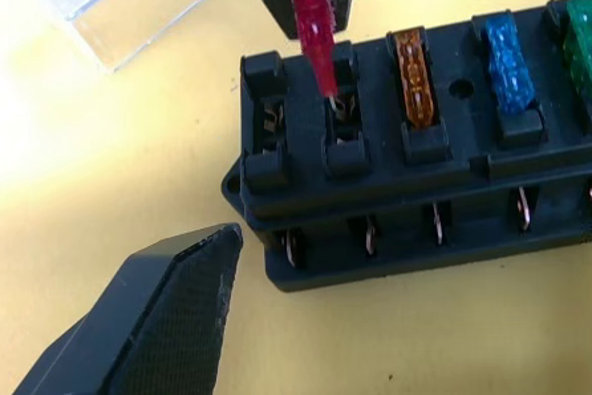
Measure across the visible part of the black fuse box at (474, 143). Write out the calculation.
Real size ≈ 5.1 cm
Endpoints: (454, 24), (493, 257)
Size in the image = √((493 - 454)² + (257 - 24)²) = 236 px
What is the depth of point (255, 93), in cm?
11.2
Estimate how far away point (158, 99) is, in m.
0.15
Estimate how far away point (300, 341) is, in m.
0.12
